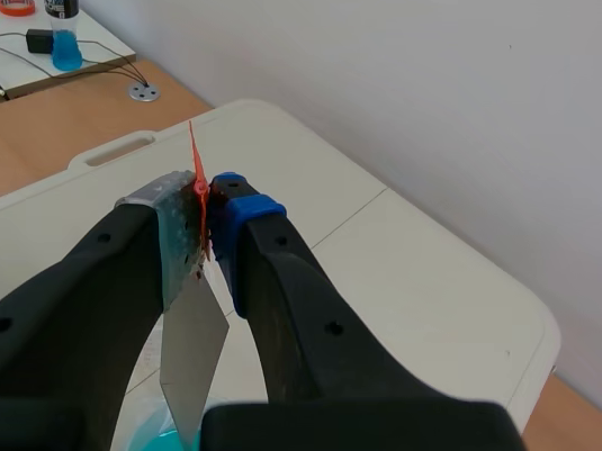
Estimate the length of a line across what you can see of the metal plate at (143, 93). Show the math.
Physical size ~ 7.4 cm
Edges: (128, 91), (159, 93)
Size in pixels = sqrt((159 - 128)**2 + (93 - 91)**2) = 31 px
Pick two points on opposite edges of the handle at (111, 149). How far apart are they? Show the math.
Physical size ~ 13.1 cm
Edges: (67, 168), (155, 132)
Size in pixels = sqrt((155 - 67)**2 + (168 - 132)**2) = 95 px
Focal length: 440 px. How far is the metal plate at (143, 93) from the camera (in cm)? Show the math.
Distance from the camera = focal length * physical size / size in pixels = 440 * 7.4 / 31 = 105.0 cm
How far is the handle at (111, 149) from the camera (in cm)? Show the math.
Distance from the camera = focal length * physical size / size in pixels = 440 * 13.1 / 95 = 60.7 cm
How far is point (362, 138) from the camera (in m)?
0.791
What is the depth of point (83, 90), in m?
1.016
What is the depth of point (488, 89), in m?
0.608
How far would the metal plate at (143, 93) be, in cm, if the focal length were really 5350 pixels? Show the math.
Distance from the camera = focal length * physical size / size in pixels = 5350 * 7.4 / 31 = 1277.1 cm
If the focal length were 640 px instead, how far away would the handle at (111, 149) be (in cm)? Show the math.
Distance from the camera = focal length * physical size / size in pixels = 640 * 13.1 / 95 = 88.3 cm
